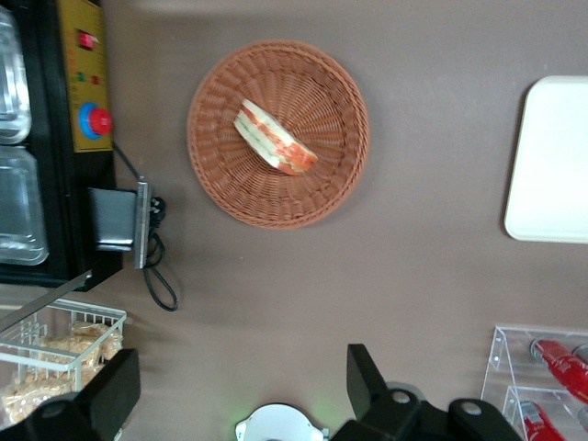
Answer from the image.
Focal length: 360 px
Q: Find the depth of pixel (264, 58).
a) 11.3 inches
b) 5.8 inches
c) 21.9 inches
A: c
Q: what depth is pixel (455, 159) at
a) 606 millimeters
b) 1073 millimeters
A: a
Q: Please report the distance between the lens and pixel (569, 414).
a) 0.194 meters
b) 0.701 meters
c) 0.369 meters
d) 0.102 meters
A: b
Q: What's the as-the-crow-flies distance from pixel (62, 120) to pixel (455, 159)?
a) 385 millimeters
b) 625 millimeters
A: b
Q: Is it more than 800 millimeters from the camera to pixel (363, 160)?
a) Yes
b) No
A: b
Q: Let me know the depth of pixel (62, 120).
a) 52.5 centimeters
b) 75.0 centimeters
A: a
